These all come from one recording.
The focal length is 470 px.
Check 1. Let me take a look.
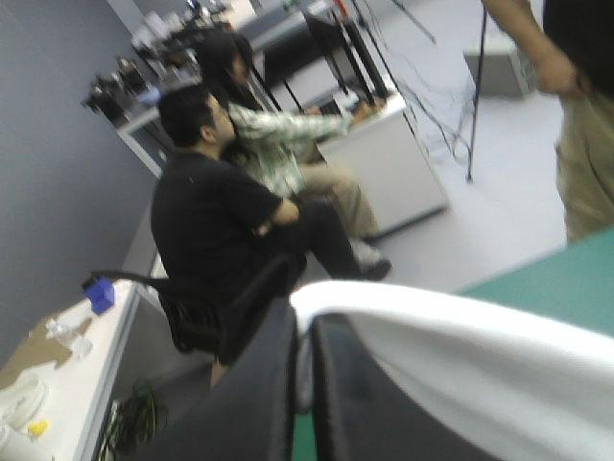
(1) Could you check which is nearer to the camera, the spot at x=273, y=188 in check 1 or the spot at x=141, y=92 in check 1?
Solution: the spot at x=273, y=188 in check 1
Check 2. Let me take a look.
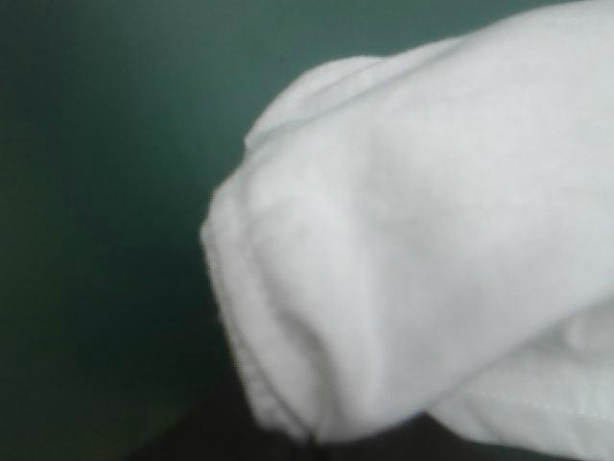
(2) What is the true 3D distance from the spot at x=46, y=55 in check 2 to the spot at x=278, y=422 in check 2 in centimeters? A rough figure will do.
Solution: about 12 centimeters
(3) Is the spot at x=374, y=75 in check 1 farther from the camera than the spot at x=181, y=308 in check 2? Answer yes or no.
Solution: yes
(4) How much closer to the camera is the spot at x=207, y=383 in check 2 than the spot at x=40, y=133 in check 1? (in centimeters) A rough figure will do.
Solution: 317 centimeters
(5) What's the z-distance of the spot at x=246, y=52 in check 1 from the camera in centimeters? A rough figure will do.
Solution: about 219 centimeters
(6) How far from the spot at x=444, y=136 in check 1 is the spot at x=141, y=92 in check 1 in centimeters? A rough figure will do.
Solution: about 192 centimeters
